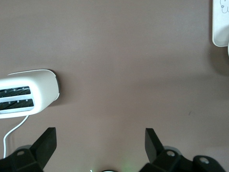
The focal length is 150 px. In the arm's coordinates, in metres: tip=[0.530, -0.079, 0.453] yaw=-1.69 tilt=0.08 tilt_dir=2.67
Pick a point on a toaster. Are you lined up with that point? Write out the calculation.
Toaster: pixel (21, 95)
Where the gripper would land: (110, 76)
Error right in the image: about -0.290 m
Error up in the image: about -0.036 m
Image right, in the arm's axes = (cos(yaw), sin(yaw)) = (cos(-1.69), sin(-1.69)) = (-0.119, -0.993)
Image up, in the arm's axes = (-sin(yaw), cos(yaw)) = (0.993, -0.119)
Move = error right * image right + error up * image up = -0.290 * (-0.119, -0.993) + (-0.036) * (0.993, -0.119) = (-0.001, 0.292) m
Goal = tip + move = (0.530, -0.079) + (-0.001, 0.292) = (0.529, 0.213) m
Length of the move = sqrt((-0.001)^2 + 0.292^2) = 0.292 m
Lined up (within 0.02 m)? 0.292 >= 0.02, so no
